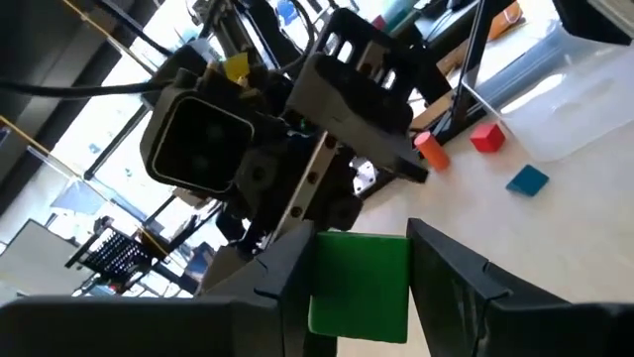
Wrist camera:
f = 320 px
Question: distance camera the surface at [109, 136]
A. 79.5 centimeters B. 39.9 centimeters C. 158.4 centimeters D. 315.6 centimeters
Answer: D

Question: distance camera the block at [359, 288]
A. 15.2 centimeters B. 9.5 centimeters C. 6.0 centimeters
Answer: B

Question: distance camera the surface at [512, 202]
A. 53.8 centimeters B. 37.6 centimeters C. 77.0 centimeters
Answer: B

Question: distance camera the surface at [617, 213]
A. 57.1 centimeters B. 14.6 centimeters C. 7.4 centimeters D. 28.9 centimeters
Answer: D

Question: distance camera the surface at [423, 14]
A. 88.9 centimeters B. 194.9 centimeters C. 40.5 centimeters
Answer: A

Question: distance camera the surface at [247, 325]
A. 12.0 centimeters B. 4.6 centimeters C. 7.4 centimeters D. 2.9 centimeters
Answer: B

